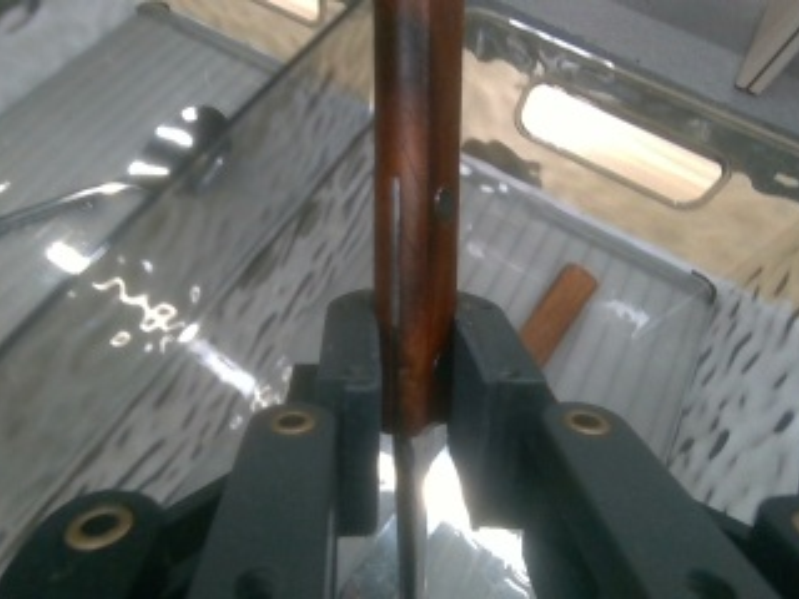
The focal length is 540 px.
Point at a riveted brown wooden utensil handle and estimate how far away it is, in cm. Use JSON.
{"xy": [413, 223], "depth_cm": 8.7}
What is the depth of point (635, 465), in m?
0.061
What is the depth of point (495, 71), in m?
0.223
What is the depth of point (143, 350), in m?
0.194
